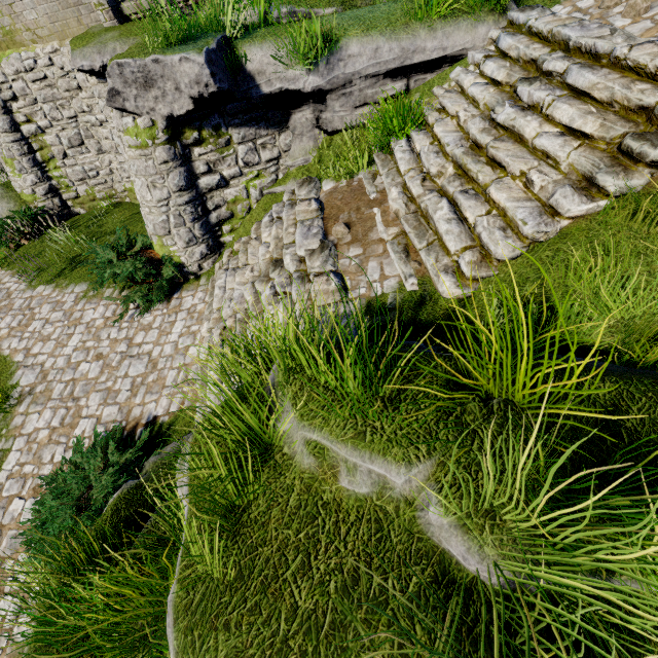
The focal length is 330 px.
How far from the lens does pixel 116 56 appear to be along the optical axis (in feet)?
19.3

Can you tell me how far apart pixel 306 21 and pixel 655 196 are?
6035 mm

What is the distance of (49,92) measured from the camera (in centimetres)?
1020

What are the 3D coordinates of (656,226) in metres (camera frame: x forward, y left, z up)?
(2.94, -2.93, 0.92)

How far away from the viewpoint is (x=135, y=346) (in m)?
7.48

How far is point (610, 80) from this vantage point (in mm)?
3701

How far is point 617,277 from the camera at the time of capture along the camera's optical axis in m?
2.75

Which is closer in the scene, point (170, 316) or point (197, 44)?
point (197, 44)

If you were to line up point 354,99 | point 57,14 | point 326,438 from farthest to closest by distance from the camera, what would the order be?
point 57,14 → point 354,99 → point 326,438

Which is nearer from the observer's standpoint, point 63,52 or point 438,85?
point 438,85

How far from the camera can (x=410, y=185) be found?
5.26m

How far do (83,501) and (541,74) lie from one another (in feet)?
29.7

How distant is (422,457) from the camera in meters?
1.84

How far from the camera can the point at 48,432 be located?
6594 mm

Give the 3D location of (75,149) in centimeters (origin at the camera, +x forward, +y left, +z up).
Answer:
(1125, 867, 613)

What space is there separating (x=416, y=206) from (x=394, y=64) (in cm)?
294

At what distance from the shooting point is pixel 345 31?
5.86 m

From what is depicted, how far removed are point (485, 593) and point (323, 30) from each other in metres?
8.22

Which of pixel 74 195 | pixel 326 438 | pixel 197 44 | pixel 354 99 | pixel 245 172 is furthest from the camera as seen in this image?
pixel 74 195

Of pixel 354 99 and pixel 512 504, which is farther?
pixel 354 99

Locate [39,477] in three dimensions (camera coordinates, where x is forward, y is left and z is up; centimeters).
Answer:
(554, 487, -250)

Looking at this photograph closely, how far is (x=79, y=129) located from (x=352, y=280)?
12015 millimetres

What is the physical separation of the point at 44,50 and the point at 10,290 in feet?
23.4
